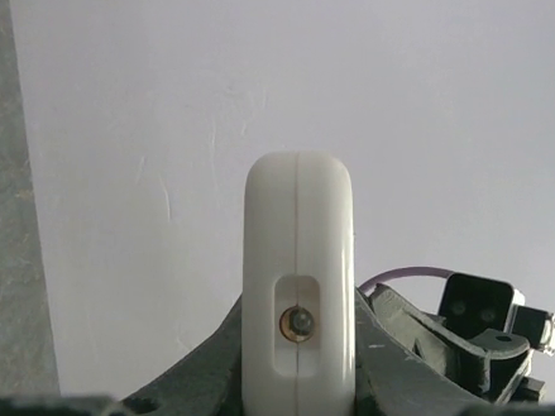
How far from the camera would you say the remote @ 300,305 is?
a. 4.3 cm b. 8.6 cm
b.

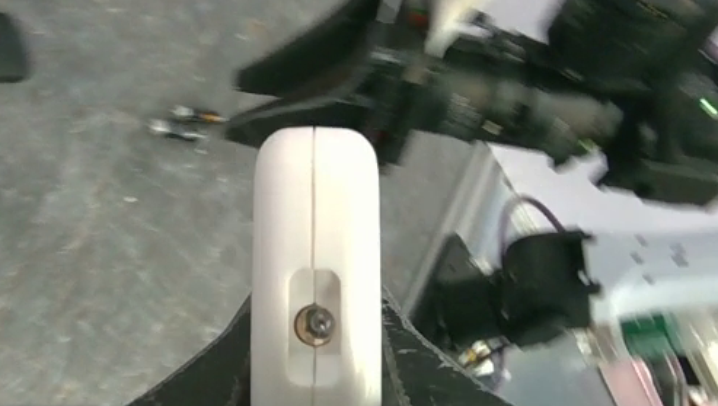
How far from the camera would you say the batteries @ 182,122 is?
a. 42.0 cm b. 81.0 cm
a.

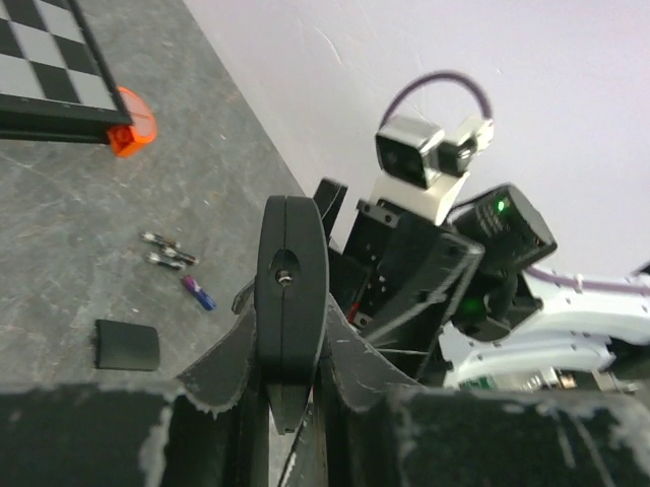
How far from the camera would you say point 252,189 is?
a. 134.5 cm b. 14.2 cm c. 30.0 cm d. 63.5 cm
d.

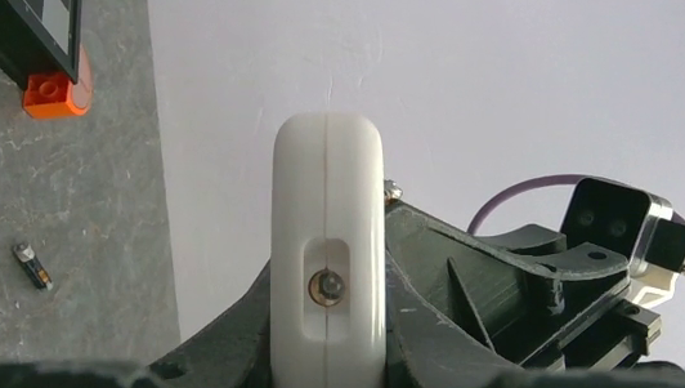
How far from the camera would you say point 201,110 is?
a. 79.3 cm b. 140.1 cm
a.

